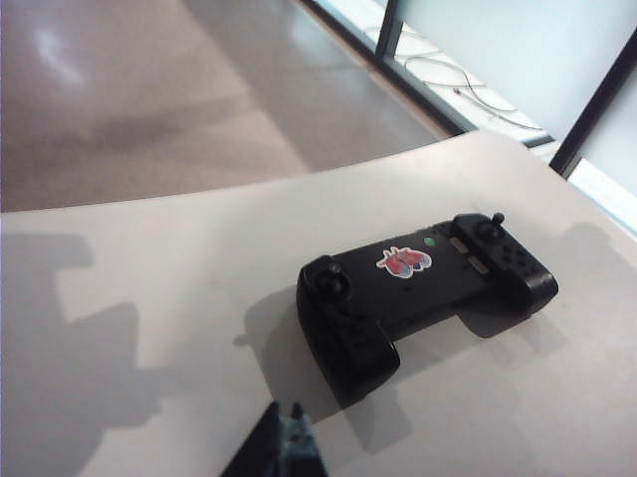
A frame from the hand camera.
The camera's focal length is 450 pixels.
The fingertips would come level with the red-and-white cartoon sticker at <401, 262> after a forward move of 0.26 m.
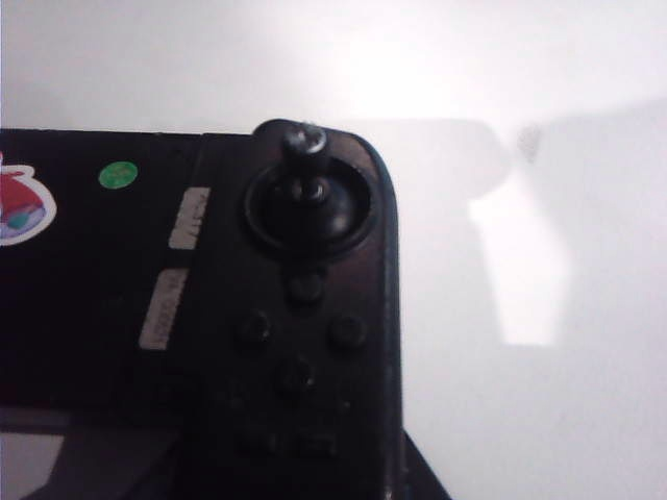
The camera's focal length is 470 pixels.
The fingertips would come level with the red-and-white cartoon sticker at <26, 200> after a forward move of 0.05 m.
